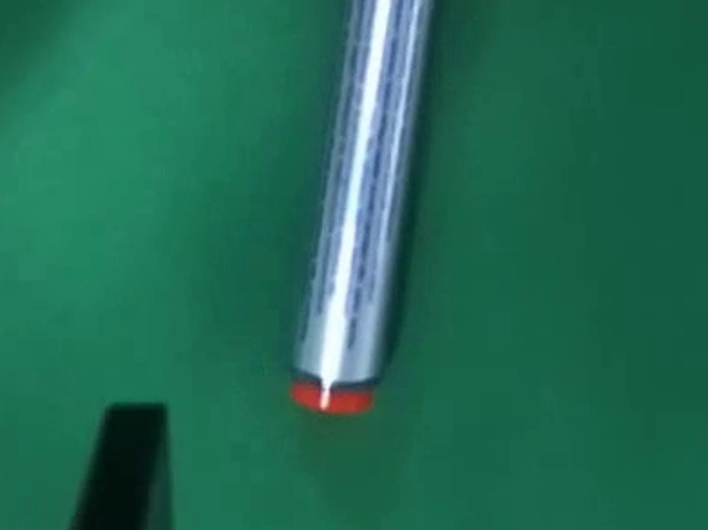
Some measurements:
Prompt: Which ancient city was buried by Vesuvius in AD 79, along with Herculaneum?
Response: Pompeii

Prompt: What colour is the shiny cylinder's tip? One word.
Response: Red

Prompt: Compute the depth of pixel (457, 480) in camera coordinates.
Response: 28.2 cm

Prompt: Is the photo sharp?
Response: No, it looks soft and blurry.

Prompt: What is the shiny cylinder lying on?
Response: A green surface

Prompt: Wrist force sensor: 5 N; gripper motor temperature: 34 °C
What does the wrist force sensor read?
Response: 5 N

